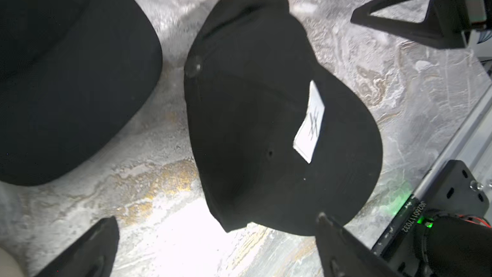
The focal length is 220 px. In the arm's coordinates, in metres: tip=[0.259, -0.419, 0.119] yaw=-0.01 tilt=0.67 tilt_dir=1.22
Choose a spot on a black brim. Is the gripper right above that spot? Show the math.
Black brim: at (27, 128)
Going straight down, the gripper lands at: (189, 186)
Gap right in the picture ≈ -0.125 m
Gap up in the picture ≈ 0.047 m
Picture right, in the arm's axes = (cos(yaw), sin(yaw)) = (cos(-0.01), sin(-0.01)) = (1.000, -0.010)
Picture up, in the arm's axes = (-sin(yaw), cos(yaw)) = (0.010, 1.000)
Move = gap right × picture right + gap up × picture up = -0.125 × (1.000, -0.010) + 0.047 × (0.010, 1.000) = (-0.125, 0.048) m
Goal = tip + move = (0.259, -0.419) + (-0.125, 0.048) = (0.134, -0.371) m
Length of the move = √((-0.125)² + 0.048²) = 0.134 m
Lined up (within 0.02 m)? 0.134 ≥ 0.02, so no
